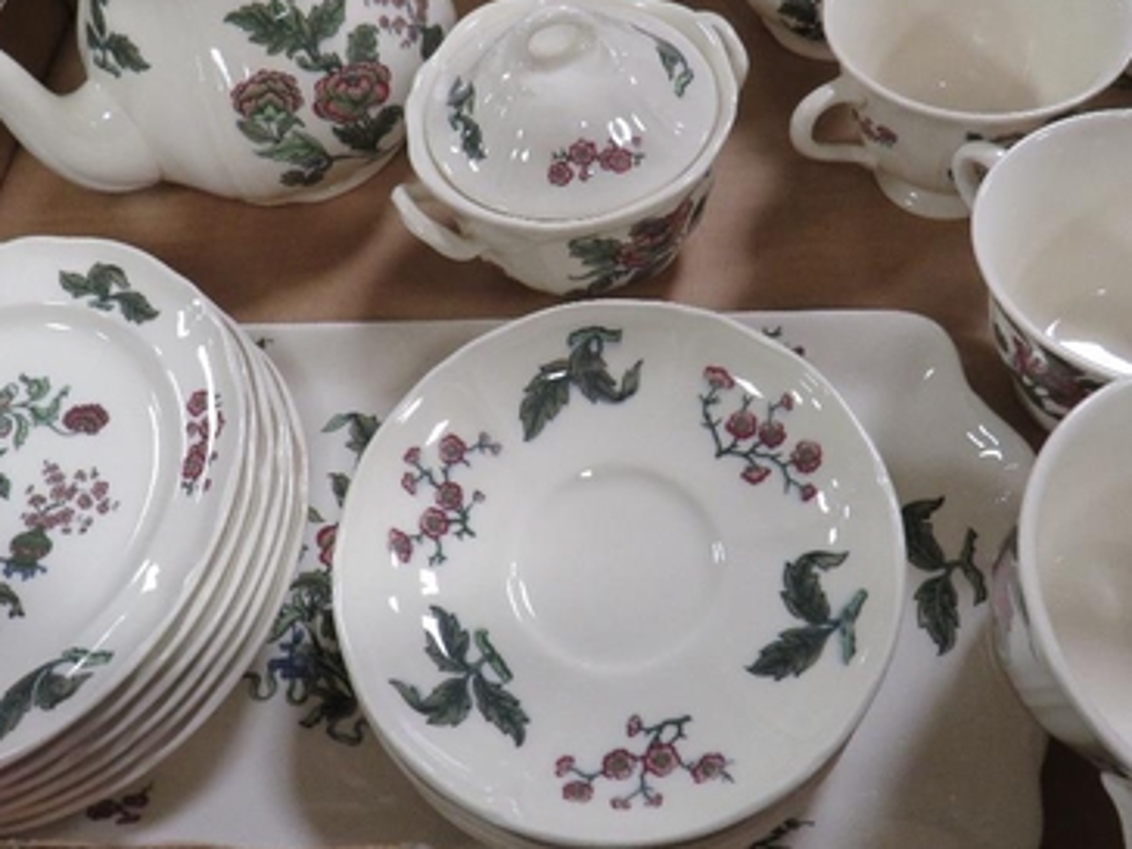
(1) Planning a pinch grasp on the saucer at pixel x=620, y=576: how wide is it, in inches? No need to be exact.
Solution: 6 inches.
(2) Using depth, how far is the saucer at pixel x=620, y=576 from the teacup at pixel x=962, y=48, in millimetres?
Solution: 204 millimetres.
